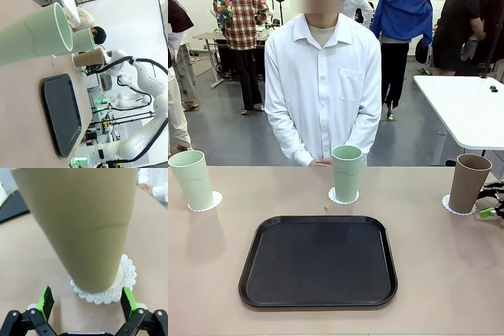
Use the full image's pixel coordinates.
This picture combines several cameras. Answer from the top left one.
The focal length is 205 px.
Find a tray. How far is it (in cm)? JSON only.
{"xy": [62, 114], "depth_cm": 75.9}
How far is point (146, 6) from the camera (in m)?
3.184
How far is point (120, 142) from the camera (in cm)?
113.1
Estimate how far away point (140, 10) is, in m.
3.205
